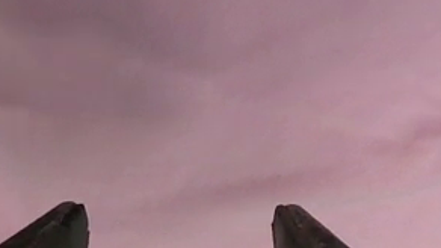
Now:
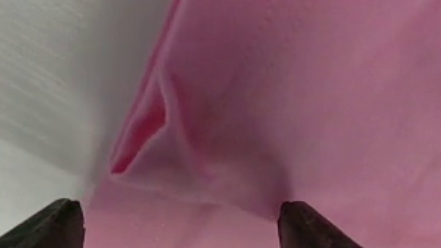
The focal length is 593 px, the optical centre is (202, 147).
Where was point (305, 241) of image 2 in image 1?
on the gripper
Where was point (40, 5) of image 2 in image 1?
out of view
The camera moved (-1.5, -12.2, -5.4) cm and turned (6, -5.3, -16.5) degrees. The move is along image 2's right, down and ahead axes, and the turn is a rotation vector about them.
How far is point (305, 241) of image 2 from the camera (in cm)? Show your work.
Match in image 1: it moves with the camera, so can't triangulate
Depth ≈ 11.9 cm
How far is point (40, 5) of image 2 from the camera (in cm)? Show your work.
Match in image 1: out of view, so can't triangulate
Depth ≈ 13.6 cm
